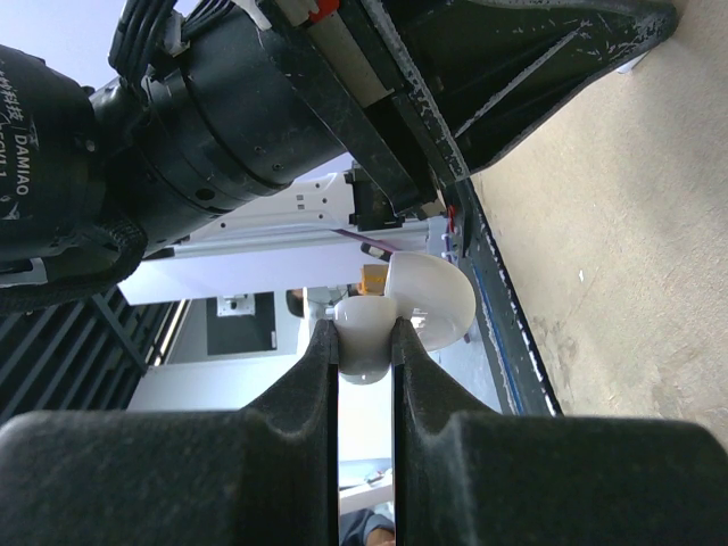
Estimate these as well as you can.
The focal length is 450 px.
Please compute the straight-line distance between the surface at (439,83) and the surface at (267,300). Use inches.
Roughly 54.8 inches in a straight line.

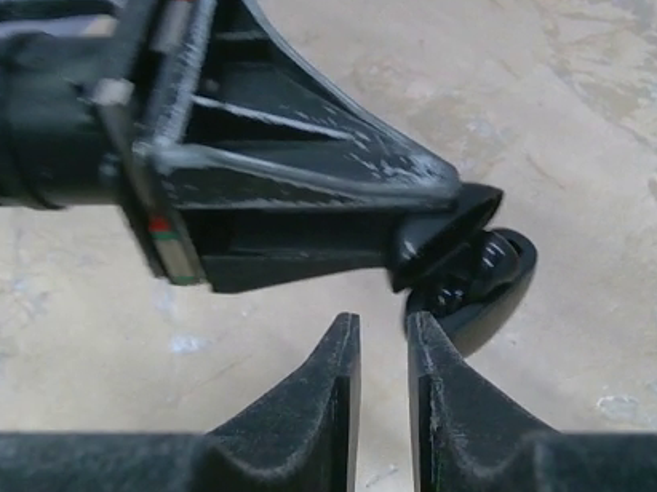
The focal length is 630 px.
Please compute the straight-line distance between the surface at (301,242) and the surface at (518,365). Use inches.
Roughly 7.0 inches in a straight line.

